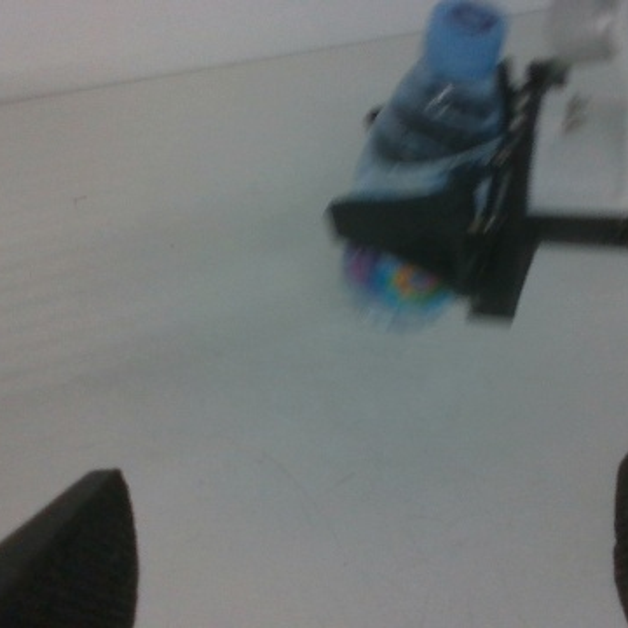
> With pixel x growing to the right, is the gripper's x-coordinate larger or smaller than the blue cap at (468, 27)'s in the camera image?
smaller
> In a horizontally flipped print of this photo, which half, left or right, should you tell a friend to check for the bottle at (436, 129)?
left
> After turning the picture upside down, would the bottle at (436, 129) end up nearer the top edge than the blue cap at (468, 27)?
yes
